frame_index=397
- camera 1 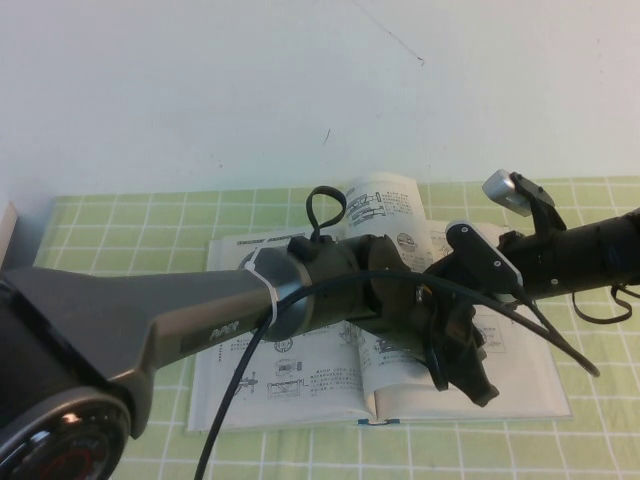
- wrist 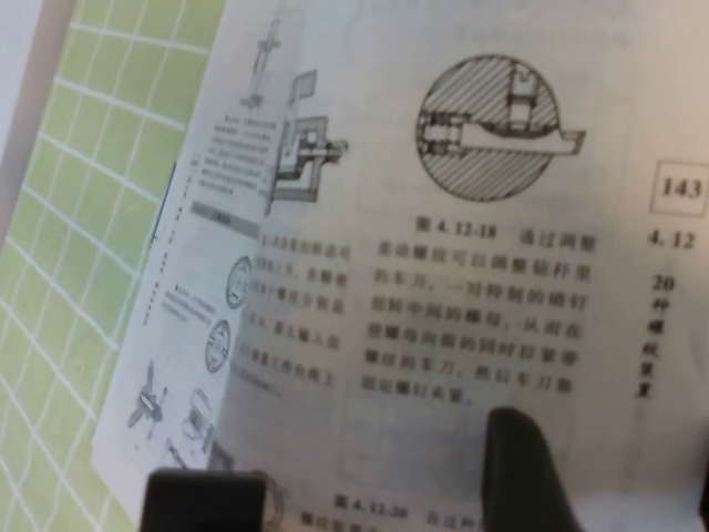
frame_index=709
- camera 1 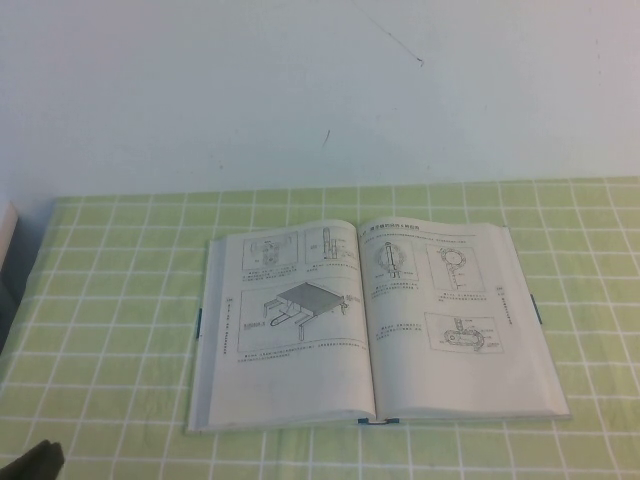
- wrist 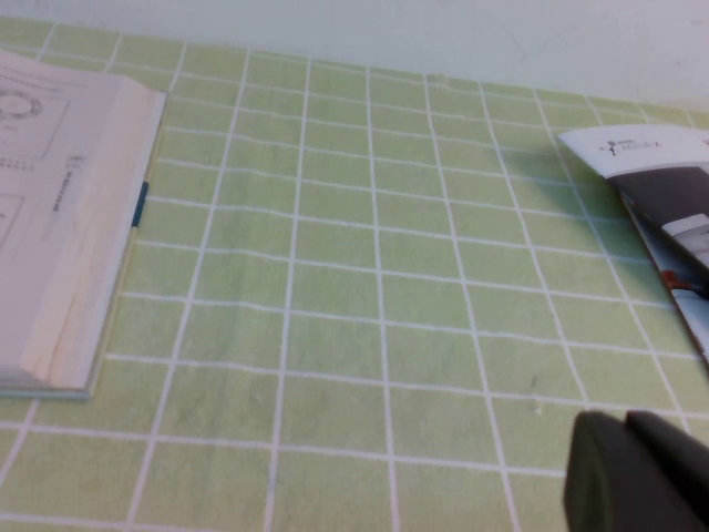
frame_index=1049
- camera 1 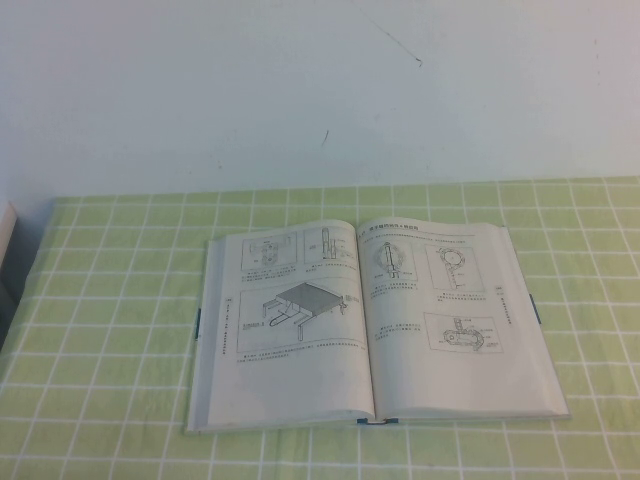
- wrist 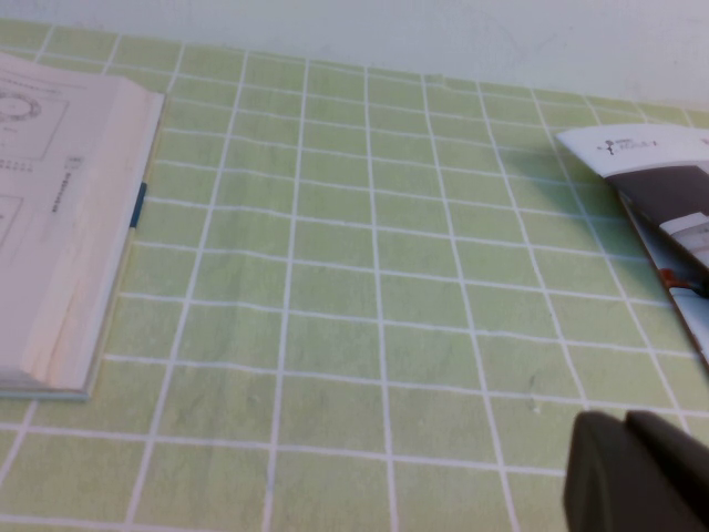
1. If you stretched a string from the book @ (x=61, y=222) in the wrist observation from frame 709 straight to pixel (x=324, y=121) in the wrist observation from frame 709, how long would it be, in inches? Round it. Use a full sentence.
Measured in 3D, the distance from the book @ (x=61, y=222) in the wrist observation from frame 709 to pixel (x=324, y=121) in the wrist observation from frame 709 is 9 inches.
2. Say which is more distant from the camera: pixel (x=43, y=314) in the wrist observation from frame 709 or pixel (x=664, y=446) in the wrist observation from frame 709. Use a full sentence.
Between pixel (x=43, y=314) in the wrist observation from frame 709 and pixel (x=664, y=446) in the wrist observation from frame 709, the object deeper in the scene is pixel (x=43, y=314) in the wrist observation from frame 709.
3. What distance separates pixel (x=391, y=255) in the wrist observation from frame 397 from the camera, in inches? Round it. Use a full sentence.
Looking through the camera, pixel (x=391, y=255) in the wrist observation from frame 397 is about 6 inches away.
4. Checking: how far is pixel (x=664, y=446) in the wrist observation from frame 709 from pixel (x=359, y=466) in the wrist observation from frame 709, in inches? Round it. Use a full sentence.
The distance of pixel (x=664, y=446) in the wrist observation from frame 709 from pixel (x=359, y=466) in the wrist observation from frame 709 is about 8 inches.
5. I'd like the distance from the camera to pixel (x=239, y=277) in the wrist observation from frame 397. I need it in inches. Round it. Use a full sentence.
Pixel (x=239, y=277) in the wrist observation from frame 397 sits 10 inches from the camera.
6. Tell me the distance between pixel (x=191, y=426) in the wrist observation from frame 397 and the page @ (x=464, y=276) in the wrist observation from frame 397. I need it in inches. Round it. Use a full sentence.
The estimated distance from the page @ (x=464, y=276) in the wrist observation from frame 397 to pixel (x=191, y=426) in the wrist observation from frame 397 is 6 inches.
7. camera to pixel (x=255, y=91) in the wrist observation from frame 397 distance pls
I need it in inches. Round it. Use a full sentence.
Pixel (x=255, y=91) in the wrist observation from frame 397 has a depth from the camera of 11 inches.
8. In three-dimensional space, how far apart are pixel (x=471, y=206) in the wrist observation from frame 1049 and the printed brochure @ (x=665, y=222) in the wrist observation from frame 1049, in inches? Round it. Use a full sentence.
Going straight from pixel (x=471, y=206) in the wrist observation from frame 1049 to the printed brochure @ (x=665, y=222) in the wrist observation from frame 1049 covers 5 inches.
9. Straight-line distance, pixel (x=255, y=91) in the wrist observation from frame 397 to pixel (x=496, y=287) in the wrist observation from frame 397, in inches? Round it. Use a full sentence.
Pixel (x=255, y=91) in the wrist observation from frame 397 and pixel (x=496, y=287) in the wrist observation from frame 397 sit about 7 inches from each other.
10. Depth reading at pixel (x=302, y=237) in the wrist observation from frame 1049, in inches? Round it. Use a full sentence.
From the lens, pixel (x=302, y=237) in the wrist observation from frame 1049 is about 16 inches away.
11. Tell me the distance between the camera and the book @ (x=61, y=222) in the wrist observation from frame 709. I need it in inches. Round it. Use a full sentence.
The camera sees the book @ (x=61, y=222) in the wrist observation from frame 709 at a depth of 14 inches.
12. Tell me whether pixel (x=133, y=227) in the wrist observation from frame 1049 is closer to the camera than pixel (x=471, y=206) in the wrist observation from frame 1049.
Yes
